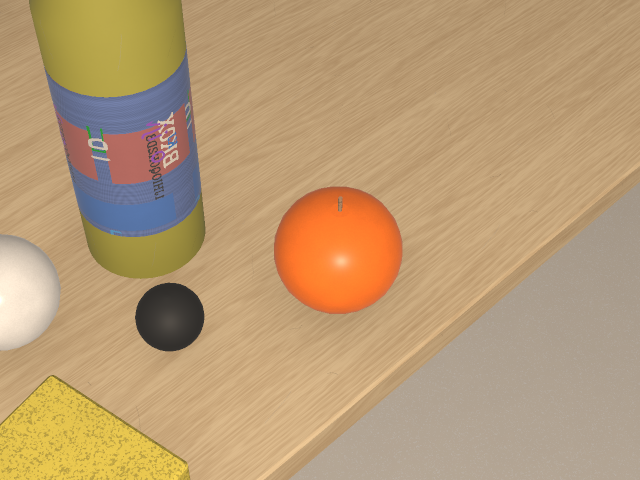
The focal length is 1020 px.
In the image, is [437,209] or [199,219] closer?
[199,219]

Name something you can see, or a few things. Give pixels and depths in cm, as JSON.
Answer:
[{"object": "ball", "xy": [169, 317], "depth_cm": 57.3}]

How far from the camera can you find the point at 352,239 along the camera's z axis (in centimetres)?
57.2

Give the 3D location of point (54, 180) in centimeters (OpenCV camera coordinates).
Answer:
(-17.9, -4.0, 68.9)

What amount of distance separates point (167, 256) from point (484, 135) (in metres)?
0.247

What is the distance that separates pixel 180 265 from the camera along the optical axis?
0.640 meters

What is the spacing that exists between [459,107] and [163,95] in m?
0.277

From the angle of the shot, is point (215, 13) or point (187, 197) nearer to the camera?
point (187, 197)

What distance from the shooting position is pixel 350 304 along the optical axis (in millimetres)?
586

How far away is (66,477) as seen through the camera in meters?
0.521

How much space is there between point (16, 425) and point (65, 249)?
14.4cm

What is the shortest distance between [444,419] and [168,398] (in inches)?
40.02

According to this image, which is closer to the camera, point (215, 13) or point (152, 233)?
point (152, 233)

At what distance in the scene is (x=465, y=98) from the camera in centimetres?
74.9

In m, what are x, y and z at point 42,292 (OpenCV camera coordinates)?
(-0.155, 0.029, 0.568)

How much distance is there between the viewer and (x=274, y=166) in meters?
0.701

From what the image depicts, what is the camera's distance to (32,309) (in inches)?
22.20

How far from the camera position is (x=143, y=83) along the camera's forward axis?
521 millimetres
